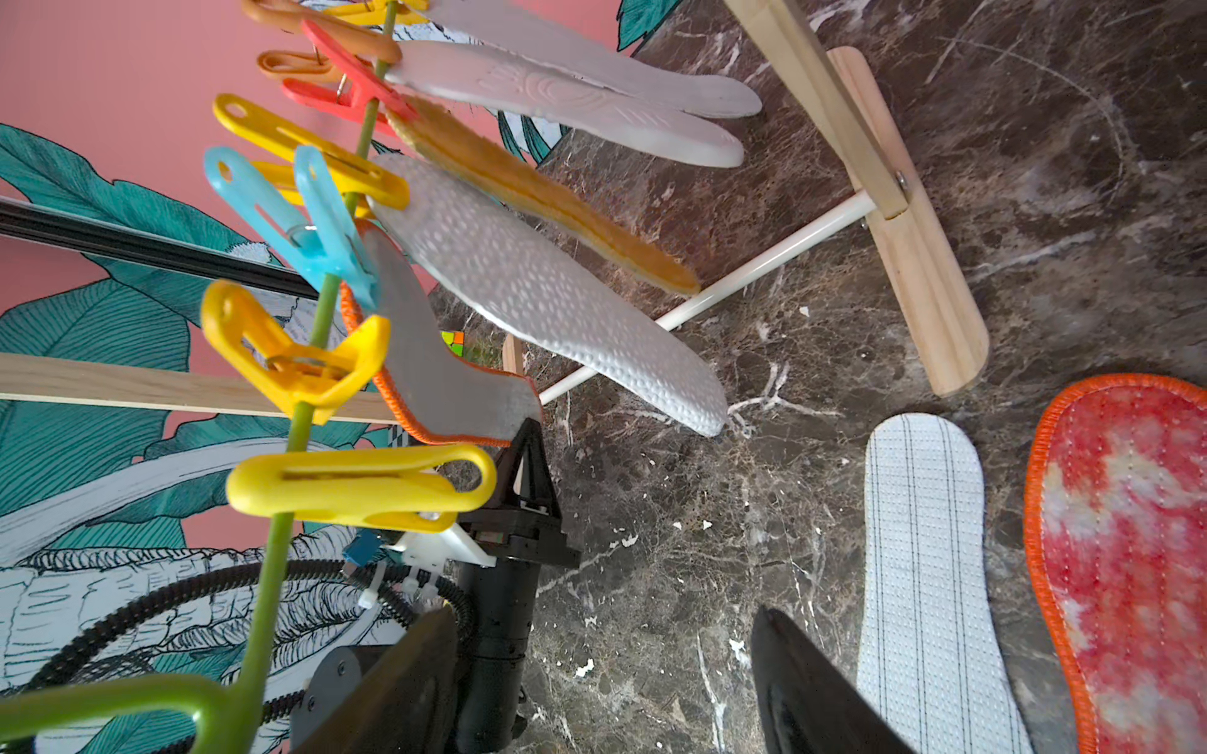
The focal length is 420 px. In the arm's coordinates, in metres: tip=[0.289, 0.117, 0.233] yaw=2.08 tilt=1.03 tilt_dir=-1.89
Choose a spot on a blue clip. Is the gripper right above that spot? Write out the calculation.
Blue clip: at (316, 244)
Spot straight below the gripper: (893, 547)
Gap right in the picture ~ -0.077 m
Gap up in the picture ~ 0.100 m
Picture right, in the arm's axes = (cos(yaw), sin(yaw)) = (cos(2.08), sin(2.08)) = (-0.487, 0.873)
Picture up, in the arm's axes = (-sin(yaw), cos(yaw)) = (-0.873, -0.487)
Move = gap right * picture right + gap up * picture up = -0.077 * (-0.487, 0.873) + 0.100 * (-0.873, -0.487) = (-0.050, -0.116) m
New position = tip + move = (0.289, 0.117) + (-0.050, -0.116) = (0.239, 0.001) m
Length of the move = sqrt((-0.050)**2 + (-0.116)**2) = 0.126 m
Lined up (within 0.02 m)? 0.126 >= 0.02, so no
